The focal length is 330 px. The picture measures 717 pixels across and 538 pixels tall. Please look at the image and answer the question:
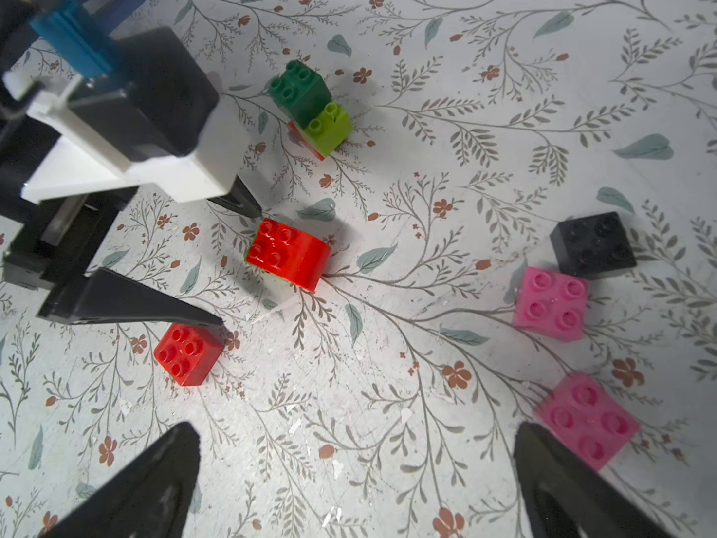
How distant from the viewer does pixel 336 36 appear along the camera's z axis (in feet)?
1.012

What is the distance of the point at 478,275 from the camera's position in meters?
0.215

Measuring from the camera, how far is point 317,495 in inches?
8.12

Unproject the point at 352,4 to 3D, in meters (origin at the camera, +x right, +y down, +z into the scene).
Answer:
(-0.006, -0.244, 0.314)

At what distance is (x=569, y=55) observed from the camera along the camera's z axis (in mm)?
239

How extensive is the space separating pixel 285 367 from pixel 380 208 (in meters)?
0.128

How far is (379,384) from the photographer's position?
0.214 m

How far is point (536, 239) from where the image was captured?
0.694 ft

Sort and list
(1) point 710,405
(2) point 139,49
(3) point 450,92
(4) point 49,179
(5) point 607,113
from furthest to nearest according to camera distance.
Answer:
(3) point 450,92 > (5) point 607,113 > (1) point 710,405 > (4) point 49,179 > (2) point 139,49

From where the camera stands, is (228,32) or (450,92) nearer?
(450,92)

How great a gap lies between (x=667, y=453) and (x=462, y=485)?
0.339 ft

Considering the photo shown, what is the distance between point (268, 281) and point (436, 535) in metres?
0.185

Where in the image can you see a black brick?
(593, 245)

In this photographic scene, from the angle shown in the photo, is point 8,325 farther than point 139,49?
Yes

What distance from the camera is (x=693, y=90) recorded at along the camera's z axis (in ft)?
0.685

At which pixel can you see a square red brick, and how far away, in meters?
[186,355], 0.236 meters

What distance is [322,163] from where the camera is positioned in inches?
10.76

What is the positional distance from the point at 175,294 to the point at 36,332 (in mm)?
152

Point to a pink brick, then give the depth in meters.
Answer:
(585, 425), 0.163 meters

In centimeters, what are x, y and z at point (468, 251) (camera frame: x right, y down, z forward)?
(7.4, -1.1, 22.1)
